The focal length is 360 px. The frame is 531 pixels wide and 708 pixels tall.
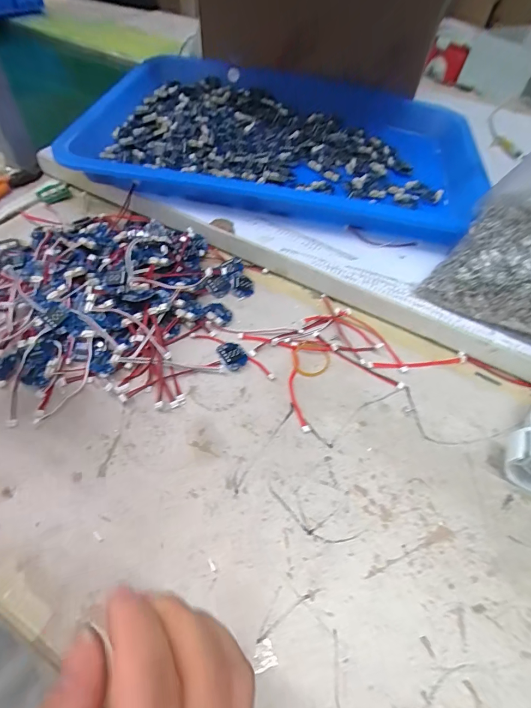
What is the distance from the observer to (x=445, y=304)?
0.322 meters

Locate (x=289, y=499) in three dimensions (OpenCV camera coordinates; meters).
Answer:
(0.016, 0.099, 0.246)

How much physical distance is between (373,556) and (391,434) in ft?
0.291

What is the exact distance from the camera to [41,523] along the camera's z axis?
0.739ft

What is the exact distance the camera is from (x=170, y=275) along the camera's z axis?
341 millimetres

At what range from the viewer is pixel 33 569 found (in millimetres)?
211

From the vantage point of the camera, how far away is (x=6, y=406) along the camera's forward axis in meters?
0.274

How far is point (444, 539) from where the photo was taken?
0.236 meters

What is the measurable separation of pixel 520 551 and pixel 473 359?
154 millimetres

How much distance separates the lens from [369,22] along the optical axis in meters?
0.588

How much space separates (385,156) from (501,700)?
53.9 cm

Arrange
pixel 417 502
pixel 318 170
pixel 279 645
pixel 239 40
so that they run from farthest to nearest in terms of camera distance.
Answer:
pixel 239 40 > pixel 318 170 > pixel 417 502 > pixel 279 645

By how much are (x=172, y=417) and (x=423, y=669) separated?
215 millimetres

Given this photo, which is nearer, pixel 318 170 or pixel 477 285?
pixel 477 285

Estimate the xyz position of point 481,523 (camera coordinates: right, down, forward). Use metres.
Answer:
(0.145, 0.114, 0.244)

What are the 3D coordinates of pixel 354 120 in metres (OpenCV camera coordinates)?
(0.131, -0.345, 0.534)

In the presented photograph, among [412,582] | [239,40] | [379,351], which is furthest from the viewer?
[239,40]

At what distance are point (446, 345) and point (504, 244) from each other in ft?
0.306

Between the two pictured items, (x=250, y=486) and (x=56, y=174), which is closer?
(x=250, y=486)

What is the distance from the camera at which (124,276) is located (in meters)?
0.318

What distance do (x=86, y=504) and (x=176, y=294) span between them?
0.182 m

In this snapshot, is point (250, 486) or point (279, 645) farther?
point (250, 486)

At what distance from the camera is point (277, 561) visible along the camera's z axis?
0.728ft
